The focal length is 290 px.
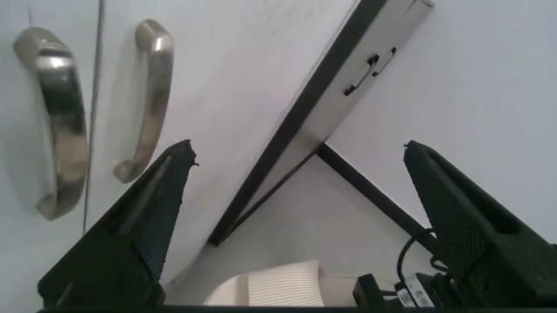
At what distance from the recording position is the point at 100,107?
0.111 metres

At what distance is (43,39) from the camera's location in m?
0.079

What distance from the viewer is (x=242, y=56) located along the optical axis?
189mm

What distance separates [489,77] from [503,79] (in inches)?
1.42

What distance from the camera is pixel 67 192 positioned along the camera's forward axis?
0.114m

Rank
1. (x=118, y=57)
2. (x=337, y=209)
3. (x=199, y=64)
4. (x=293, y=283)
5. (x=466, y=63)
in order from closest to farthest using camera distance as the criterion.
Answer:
1. (x=118, y=57)
2. (x=199, y=64)
3. (x=293, y=283)
4. (x=466, y=63)
5. (x=337, y=209)

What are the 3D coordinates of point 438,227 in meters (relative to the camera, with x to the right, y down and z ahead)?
(0.059, 0.025, 0.101)

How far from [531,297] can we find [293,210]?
950 millimetres

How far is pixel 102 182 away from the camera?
0.141 m

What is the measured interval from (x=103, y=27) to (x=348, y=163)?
44.77 inches

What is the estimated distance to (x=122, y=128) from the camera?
0.128 m

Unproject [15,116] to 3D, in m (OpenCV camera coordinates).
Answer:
(-0.078, -0.013, 0.085)

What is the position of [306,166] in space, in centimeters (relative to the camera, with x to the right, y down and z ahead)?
(13.2, 3.0, 118.8)

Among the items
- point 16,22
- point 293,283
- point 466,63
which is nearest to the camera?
point 16,22

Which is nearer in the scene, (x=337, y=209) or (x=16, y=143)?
(x=16, y=143)

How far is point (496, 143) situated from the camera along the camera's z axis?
0.903 metres

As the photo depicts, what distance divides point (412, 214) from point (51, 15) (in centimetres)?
124.5

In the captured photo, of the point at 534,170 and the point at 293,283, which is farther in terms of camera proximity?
the point at 534,170

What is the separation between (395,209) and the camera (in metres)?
1.154

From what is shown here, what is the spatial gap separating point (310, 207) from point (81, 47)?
99.9 centimetres

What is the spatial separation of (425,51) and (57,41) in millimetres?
1027

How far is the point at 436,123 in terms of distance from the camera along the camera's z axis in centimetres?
96.1
